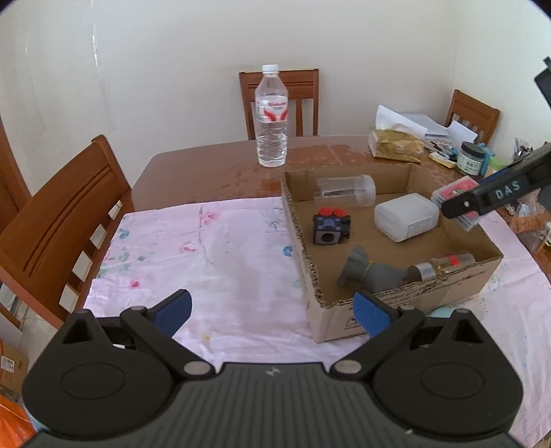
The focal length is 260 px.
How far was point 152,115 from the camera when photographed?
1.147 metres

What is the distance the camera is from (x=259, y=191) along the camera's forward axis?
1.556 ft

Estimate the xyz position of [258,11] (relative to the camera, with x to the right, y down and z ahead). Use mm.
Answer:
(-68, -1030, 872)

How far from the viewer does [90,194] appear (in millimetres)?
432

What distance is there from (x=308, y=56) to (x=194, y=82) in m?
0.579

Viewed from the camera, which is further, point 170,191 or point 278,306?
point 170,191

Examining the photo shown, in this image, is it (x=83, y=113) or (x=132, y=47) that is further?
(x=83, y=113)

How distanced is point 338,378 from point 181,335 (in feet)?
0.805

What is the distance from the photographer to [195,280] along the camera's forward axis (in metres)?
0.316

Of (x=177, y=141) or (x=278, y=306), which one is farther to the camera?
(x=177, y=141)

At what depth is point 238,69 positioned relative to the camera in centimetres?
106.0

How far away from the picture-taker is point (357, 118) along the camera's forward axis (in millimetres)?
1290

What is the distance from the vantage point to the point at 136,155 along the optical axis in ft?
4.189

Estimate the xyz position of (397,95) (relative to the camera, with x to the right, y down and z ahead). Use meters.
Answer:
(0.719, -0.787, 1.202)

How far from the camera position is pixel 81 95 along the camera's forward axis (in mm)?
959

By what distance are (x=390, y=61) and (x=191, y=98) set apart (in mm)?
1083

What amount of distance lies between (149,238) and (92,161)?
0.253 meters

